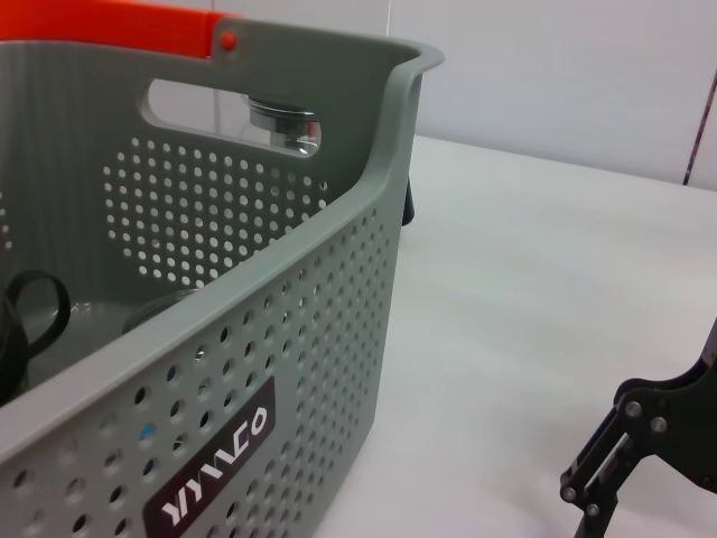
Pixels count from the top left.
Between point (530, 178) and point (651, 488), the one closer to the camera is point (651, 488).
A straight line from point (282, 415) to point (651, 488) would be 22 cm long.
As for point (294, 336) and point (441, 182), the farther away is point (441, 182).
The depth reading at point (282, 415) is 22 cm.
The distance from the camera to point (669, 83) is 78 cm.
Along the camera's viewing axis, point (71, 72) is 39 cm out.
